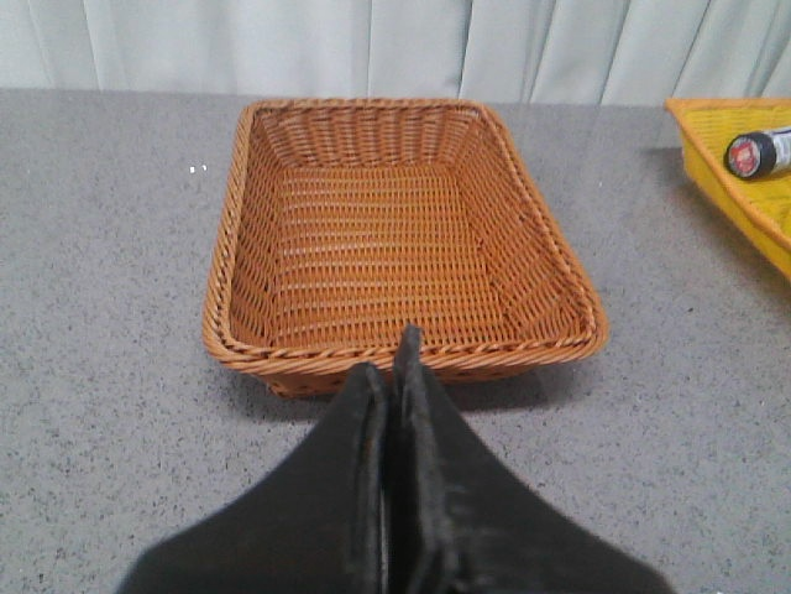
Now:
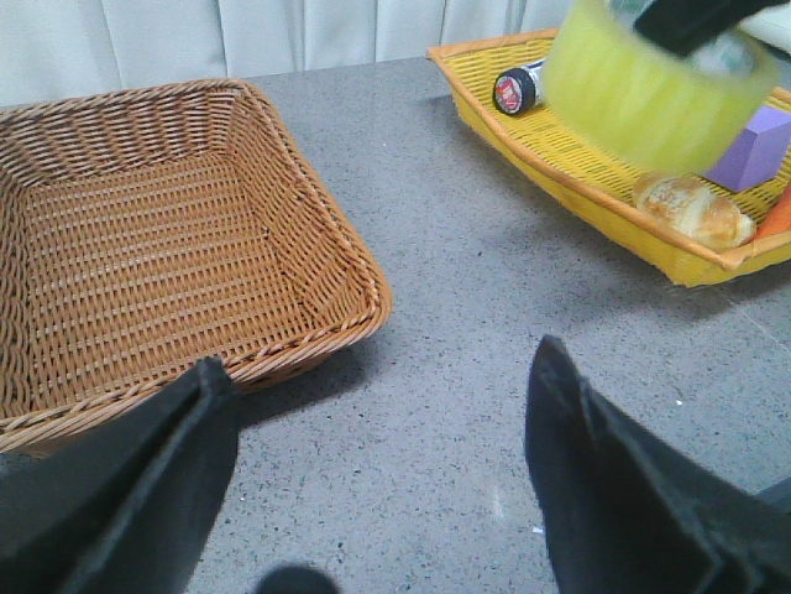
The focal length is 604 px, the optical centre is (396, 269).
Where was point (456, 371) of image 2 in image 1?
[652, 419]
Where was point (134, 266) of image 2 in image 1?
[364, 249]
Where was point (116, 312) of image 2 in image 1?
[346, 284]
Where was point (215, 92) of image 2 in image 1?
[455, 111]
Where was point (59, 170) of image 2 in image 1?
[313, 156]
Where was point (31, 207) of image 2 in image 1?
[287, 182]
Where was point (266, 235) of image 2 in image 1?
[479, 246]
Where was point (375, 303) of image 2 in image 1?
[591, 330]
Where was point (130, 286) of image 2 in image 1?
[359, 265]
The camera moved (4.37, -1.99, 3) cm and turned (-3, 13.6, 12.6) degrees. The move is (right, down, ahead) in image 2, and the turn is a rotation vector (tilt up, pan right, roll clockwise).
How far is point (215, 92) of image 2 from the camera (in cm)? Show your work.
Same point in image 1: (455, 111)
Lens distortion: small
With the camera's turn undone = (455, 111) rotated by (3, -13.6, -12.6) degrees = (271, 81)
Parallax in x = 271 − 215 = 56 px
Pixels from centre = 271 − 396 = -125 px
Depth = (focal length × move right − pixels from centre × move ahead) / parallax = (604 × 4.37 − (-125) × 3) / 56 = (2639.48 − (-375)) / 56 = 3014.48 / 56 = 53.8 cm
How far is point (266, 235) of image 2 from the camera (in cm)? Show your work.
Same point in image 1: (479, 246)
Lens distortion: small
With the camera's turn undone = (479, 246) rotated by (3, -13.6, -12.6) degrees = (326, 213)
Parallax in x = 326 − 266 = 60 px
Pixels from centre = 326 − 396 = -70 px
Depth = (focal length × move right − pixels from centre × move ahead) / parallax = (604 × 4.37 − (-70) × 3) / 60 = (2639.48 − (-210)) / 60 = 2849.48 / 60 = 47.5 cm
